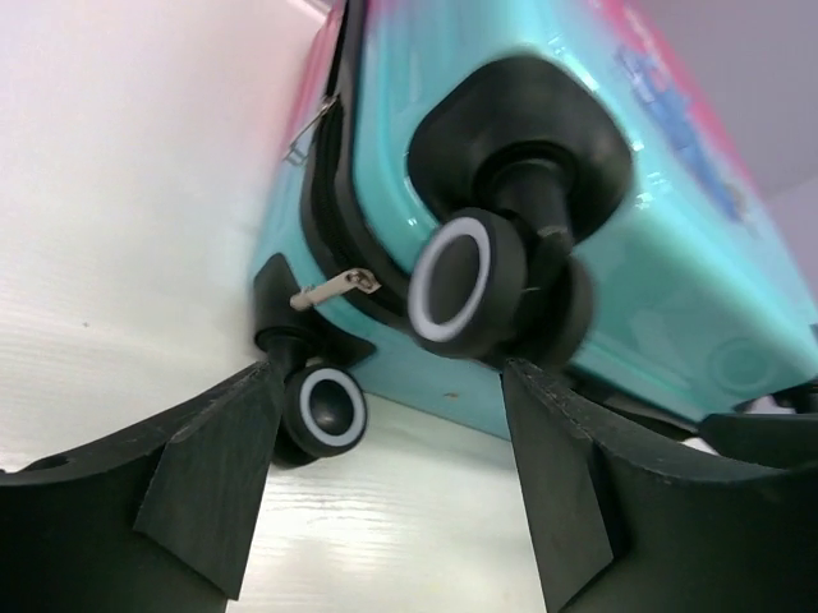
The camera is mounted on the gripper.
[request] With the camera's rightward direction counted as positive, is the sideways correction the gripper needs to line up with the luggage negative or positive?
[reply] positive
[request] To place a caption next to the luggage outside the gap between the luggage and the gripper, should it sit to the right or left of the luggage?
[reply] right
